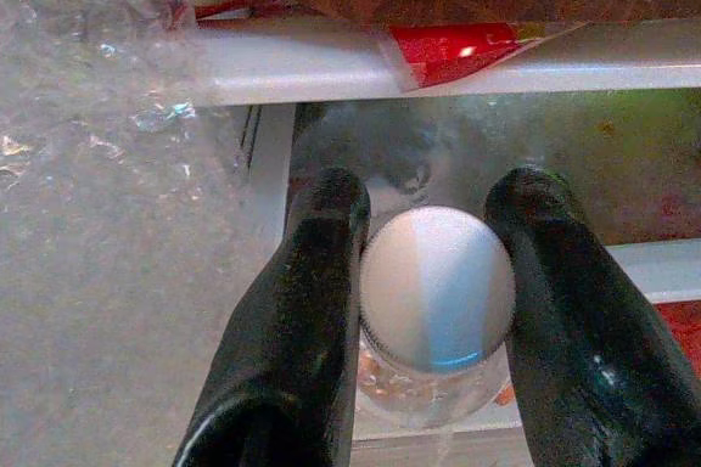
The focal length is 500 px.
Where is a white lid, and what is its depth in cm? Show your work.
Position in the image: (436, 281)
Edge pixels: (437, 207), (437, 372)
Apparent size = 372 − 207 = 165 px
Actual size ≈ 2.6 cm
Depth = focal length × actual size / apparent size = 500 × 2.6 / 165 = 7.9 cm
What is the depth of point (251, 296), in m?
0.067
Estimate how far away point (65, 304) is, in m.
0.130
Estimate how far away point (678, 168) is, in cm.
39.1
